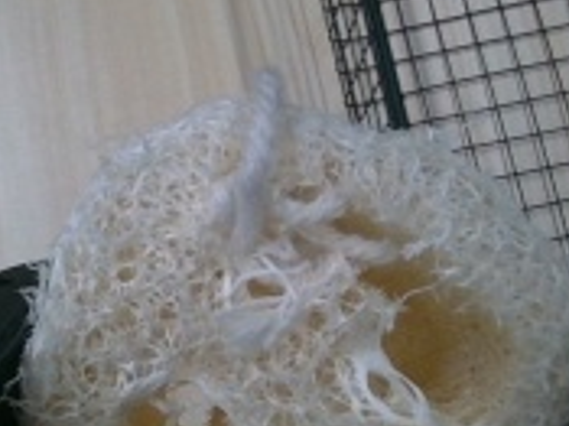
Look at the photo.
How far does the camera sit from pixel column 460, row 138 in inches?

~10.8 in

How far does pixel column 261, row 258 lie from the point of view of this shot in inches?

~2.4 in

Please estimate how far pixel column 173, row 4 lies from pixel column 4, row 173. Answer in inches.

~3.7 in

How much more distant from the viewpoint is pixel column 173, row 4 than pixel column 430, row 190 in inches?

~8.6 in

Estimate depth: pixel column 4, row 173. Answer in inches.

~10.3 in

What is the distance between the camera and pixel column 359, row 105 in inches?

~10.8 in

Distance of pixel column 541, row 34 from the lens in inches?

~11.1 in

